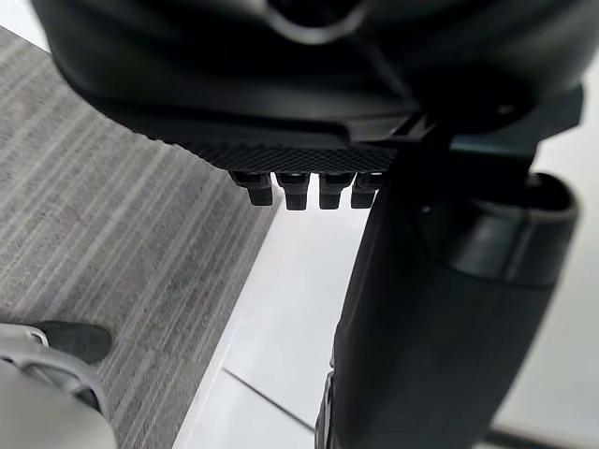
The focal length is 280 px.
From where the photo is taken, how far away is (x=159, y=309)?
20.57 inches

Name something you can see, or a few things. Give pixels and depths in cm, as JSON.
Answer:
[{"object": "floor", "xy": [113, 233], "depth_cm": 51.3}]

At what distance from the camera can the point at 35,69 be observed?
50.4cm

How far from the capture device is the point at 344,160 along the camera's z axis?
7.2 cm

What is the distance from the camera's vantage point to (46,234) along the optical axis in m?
0.47

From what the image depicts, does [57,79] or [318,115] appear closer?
[318,115]

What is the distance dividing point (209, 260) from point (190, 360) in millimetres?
194

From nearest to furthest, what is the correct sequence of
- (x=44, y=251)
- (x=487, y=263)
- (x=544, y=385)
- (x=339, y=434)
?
1. (x=487, y=263)
2. (x=339, y=434)
3. (x=544, y=385)
4. (x=44, y=251)

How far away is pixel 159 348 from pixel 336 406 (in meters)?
0.55

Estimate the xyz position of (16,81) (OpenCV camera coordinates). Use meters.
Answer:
(-0.539, -0.284, 0.490)

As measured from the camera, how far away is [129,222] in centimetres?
52.9

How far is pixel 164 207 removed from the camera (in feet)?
1.85

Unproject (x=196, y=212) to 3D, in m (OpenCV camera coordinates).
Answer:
(-0.247, -0.054, 0.592)

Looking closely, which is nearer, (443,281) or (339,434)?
(443,281)

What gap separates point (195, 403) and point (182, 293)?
198 mm

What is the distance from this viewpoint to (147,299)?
0.52 m

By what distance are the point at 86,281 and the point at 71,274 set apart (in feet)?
0.08

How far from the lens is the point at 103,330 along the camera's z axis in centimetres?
47.3
